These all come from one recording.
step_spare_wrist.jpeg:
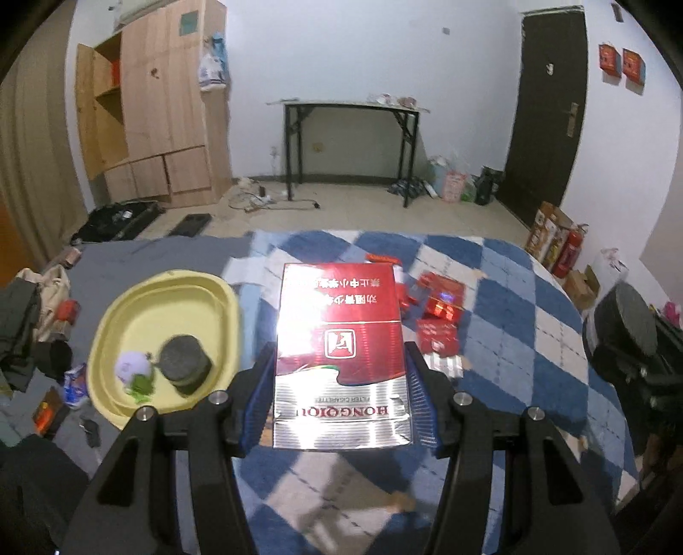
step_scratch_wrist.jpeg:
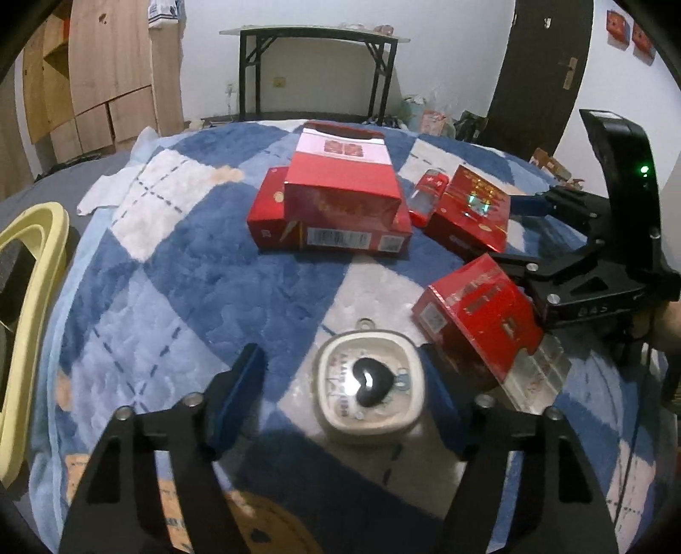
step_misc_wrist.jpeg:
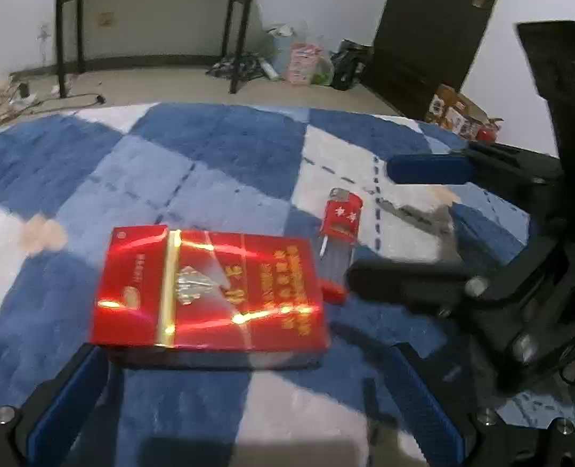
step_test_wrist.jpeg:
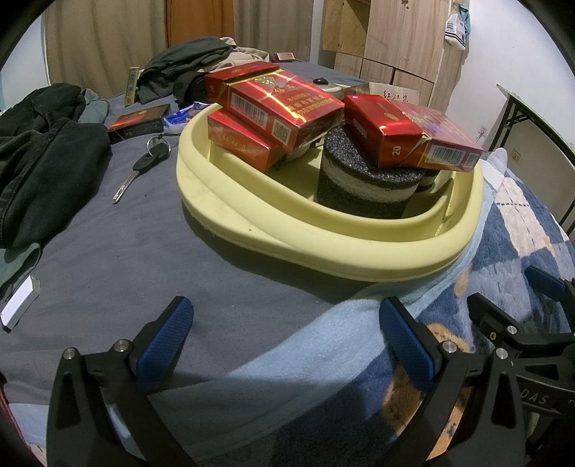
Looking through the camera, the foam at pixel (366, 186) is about 10.3 cm away.
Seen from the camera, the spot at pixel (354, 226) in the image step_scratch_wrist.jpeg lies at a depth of 13.0 cm.
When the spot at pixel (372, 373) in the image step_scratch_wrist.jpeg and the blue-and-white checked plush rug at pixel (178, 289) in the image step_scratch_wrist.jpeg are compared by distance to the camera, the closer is the spot at pixel (372, 373) in the image step_scratch_wrist.jpeg.
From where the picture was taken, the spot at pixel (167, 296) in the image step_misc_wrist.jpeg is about 11.4 cm away.
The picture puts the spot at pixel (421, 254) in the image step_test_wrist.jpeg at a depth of 8.0 cm.
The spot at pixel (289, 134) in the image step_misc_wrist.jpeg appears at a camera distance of 24.5 cm.
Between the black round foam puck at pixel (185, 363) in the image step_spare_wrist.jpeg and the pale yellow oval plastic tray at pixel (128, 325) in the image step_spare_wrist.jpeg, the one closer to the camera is the black round foam puck.
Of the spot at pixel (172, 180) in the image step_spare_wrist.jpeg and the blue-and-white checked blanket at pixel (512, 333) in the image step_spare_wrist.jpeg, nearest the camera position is the blue-and-white checked blanket at pixel (512, 333) in the image step_spare_wrist.jpeg.
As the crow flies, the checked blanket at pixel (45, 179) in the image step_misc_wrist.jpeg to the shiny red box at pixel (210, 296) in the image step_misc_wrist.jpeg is 13.7 cm.
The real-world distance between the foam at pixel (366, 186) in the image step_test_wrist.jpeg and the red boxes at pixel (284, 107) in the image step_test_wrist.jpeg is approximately 6.1 cm.
